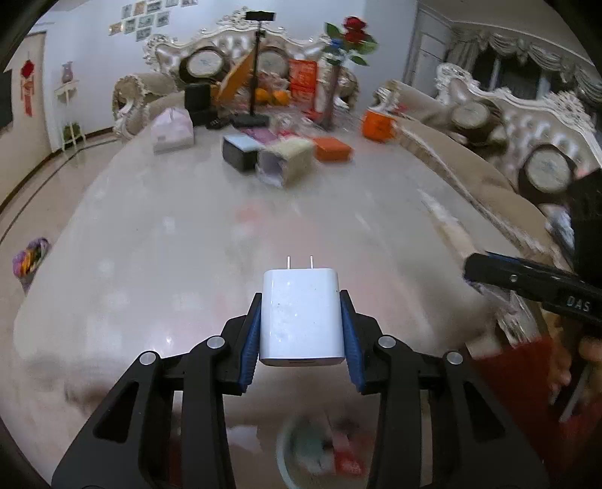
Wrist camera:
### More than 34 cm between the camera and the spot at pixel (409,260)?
No.

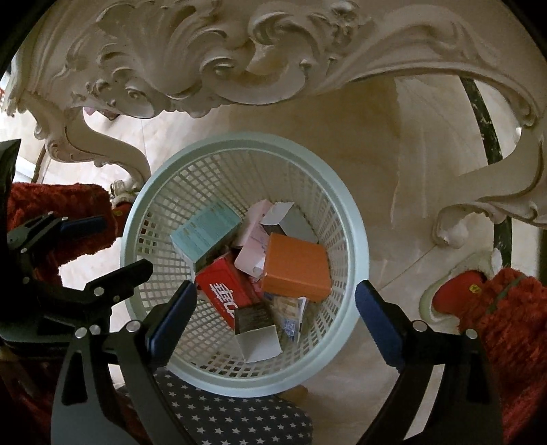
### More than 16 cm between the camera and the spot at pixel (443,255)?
Yes.

